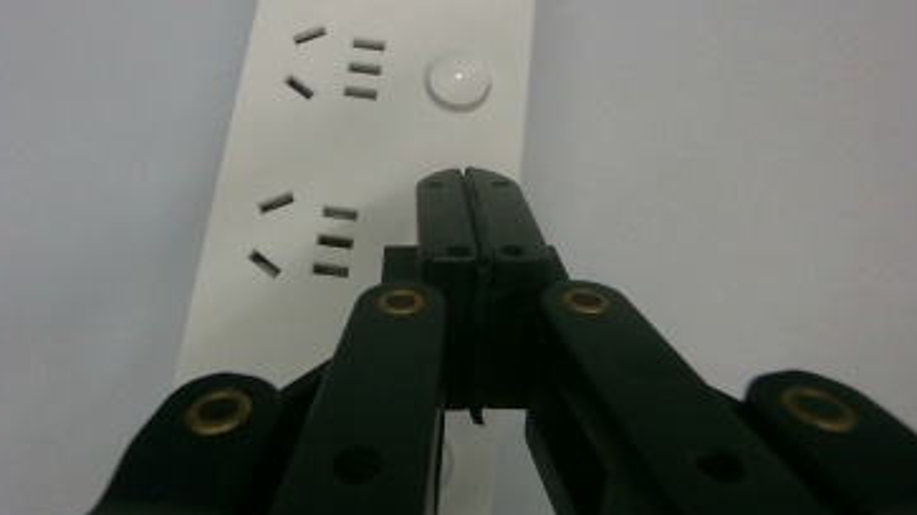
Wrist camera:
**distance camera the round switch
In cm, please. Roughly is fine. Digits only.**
13

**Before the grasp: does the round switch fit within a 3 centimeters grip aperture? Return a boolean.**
true

